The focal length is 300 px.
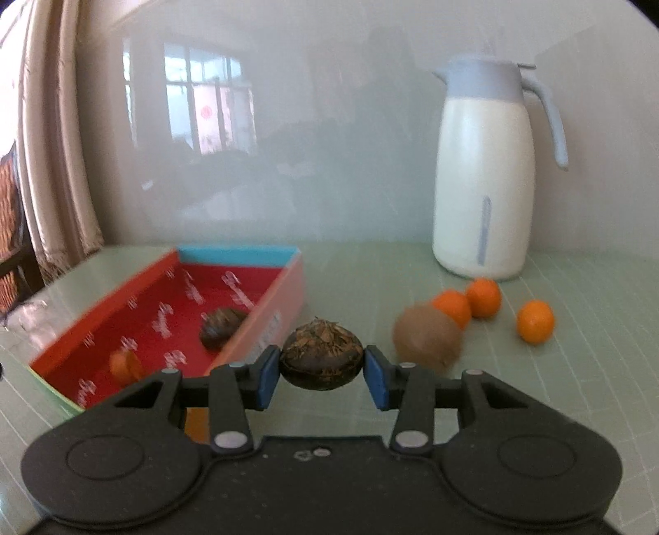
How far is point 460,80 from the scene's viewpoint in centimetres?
26.5

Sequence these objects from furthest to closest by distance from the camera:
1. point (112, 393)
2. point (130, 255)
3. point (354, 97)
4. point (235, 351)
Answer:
1. point (130, 255)
2. point (354, 97)
3. point (112, 393)
4. point (235, 351)

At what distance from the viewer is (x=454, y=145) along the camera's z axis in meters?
0.30

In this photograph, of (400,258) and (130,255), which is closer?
(400,258)

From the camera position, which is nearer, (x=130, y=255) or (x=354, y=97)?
(x=354, y=97)

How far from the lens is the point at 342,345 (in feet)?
0.39

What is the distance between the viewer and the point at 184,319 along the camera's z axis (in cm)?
31.4

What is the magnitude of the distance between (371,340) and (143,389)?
21.7 cm

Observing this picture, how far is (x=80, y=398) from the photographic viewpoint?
0.659 ft

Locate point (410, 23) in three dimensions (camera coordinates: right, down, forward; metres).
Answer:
(0.128, -0.376, 0.318)

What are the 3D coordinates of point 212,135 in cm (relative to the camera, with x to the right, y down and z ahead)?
(-19.6, -25.8, 47.8)

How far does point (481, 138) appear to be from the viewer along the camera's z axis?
0.901ft

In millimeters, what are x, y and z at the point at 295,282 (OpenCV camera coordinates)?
(-26, 2, 296)

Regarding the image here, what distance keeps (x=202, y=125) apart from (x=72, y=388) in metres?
0.47

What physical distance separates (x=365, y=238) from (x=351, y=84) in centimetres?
24.7

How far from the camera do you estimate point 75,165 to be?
507 mm

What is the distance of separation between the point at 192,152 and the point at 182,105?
9.8 centimetres

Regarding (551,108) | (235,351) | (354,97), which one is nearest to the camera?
(235,351)

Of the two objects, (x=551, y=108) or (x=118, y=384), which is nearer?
(x=118, y=384)

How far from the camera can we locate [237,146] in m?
0.48

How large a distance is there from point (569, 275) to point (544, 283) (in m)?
0.06

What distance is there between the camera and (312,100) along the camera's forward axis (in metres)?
0.41

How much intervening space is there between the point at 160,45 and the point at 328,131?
407mm
